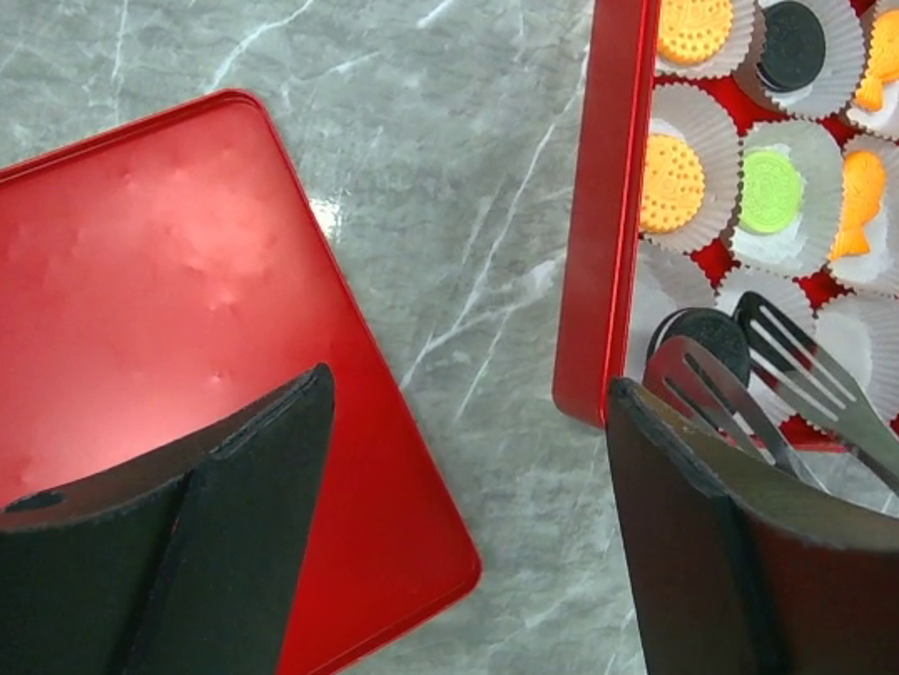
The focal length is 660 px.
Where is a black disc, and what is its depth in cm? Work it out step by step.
Pixel: (794, 45)
Edges: (788, 90), (798, 2)
Apparent span = √((798 − 788)² + (90 − 2)²) = 89 px
True span ≈ 4.6 cm
Depth = focal length × true span / apparent span = 660 × 4.6 / 89 = 34.1 cm
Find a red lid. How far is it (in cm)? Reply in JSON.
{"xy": [152, 276], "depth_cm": 27.1}
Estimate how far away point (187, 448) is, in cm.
9.7
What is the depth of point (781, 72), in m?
0.339
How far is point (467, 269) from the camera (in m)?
0.310
